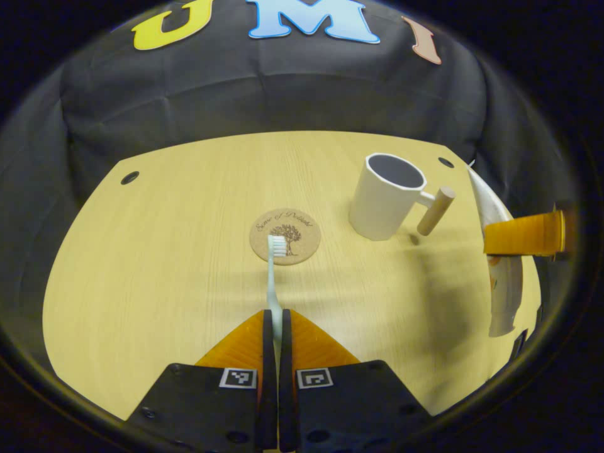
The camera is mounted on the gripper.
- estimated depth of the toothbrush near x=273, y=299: 0.142 meters
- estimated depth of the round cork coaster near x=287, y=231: 0.290 meters
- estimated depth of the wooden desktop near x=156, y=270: 0.230 meters
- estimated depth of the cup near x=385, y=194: 0.228 meters
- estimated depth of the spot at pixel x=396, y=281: 0.249 meters
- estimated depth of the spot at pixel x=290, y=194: 0.345 meters
